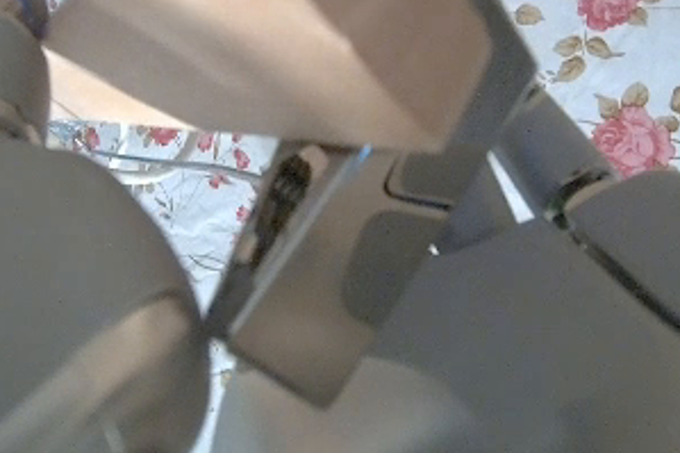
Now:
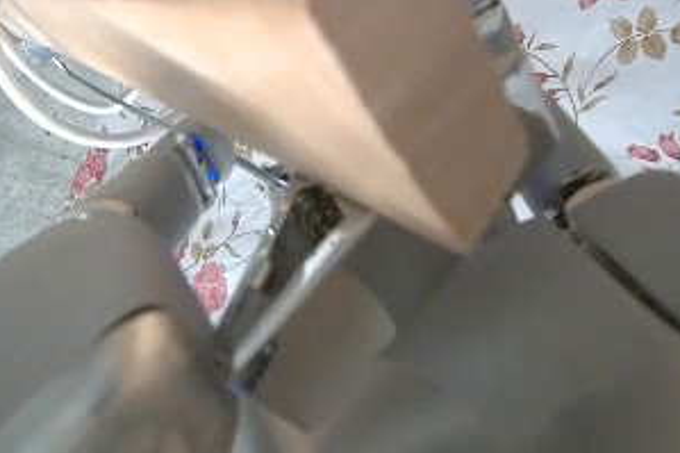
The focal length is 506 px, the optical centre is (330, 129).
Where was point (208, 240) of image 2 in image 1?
hidden
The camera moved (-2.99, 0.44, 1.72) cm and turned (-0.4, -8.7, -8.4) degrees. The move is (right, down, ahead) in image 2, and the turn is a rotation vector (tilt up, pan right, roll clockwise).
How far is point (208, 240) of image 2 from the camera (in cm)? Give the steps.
Same point in image 1: hidden, so can't triangulate
Depth ≈ 63.7 cm
